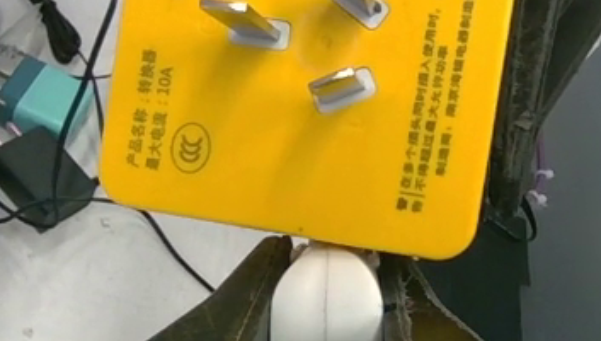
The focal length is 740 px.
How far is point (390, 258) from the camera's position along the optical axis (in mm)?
125

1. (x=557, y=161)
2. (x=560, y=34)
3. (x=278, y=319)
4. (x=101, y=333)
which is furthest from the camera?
(x=557, y=161)

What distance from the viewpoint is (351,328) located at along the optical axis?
0.097 metres

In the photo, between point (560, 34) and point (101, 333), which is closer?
point (560, 34)

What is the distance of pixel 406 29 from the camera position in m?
0.110

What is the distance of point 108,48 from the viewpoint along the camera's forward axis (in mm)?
516

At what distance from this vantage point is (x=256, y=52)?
113mm

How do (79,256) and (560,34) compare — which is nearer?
(560,34)

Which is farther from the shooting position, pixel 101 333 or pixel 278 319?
pixel 101 333

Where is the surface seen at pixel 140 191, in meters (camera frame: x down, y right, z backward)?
(0.003, -0.024, -0.116)

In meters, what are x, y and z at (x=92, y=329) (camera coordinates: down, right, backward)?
(0.087, -0.112, -0.411)

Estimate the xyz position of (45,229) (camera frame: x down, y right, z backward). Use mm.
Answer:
(33, -142, -425)

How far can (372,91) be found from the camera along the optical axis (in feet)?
0.360

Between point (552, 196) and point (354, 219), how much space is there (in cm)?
56.7

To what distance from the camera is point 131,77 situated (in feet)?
0.382

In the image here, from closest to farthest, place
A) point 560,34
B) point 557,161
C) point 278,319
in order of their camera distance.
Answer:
1. point 278,319
2. point 560,34
3. point 557,161

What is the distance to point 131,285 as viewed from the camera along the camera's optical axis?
43.4 cm

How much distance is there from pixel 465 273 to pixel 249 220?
1.486 ft

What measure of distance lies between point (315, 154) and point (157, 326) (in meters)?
0.340

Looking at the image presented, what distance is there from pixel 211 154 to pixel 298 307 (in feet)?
0.088

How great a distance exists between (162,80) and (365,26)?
1.27 inches

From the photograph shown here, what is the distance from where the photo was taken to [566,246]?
2.004ft

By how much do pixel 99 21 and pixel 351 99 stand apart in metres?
0.448
